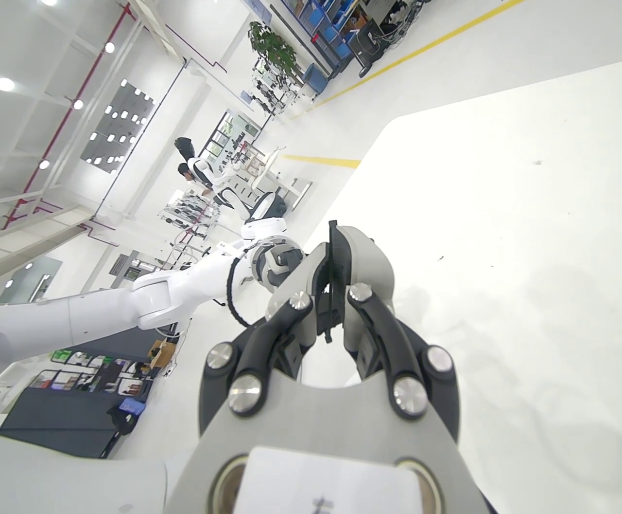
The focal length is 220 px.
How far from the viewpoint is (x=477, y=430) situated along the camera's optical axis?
0.254 metres

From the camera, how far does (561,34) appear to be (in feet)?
3.946

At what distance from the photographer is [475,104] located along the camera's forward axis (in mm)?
510

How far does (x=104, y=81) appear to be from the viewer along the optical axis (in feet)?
15.428

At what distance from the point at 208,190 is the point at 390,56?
3.132 metres

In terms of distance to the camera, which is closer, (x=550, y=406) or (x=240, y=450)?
(x=240, y=450)

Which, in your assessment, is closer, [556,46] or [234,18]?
[556,46]

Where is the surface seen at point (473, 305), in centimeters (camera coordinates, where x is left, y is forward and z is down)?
(-21.0, 31.7, 9.5)

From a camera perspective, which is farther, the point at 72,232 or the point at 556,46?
the point at 72,232

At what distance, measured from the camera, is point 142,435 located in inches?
118.45

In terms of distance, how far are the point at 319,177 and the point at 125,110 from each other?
5.569m

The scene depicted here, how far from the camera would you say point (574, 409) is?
21.1cm

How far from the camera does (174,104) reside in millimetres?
5347

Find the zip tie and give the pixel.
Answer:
(331,291)

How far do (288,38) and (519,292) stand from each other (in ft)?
18.770

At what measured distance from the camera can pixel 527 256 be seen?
29.8 cm

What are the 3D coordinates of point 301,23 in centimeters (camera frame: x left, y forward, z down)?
(52.5, 395.4, -395.3)

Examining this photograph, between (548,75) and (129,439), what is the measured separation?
20.396 ft
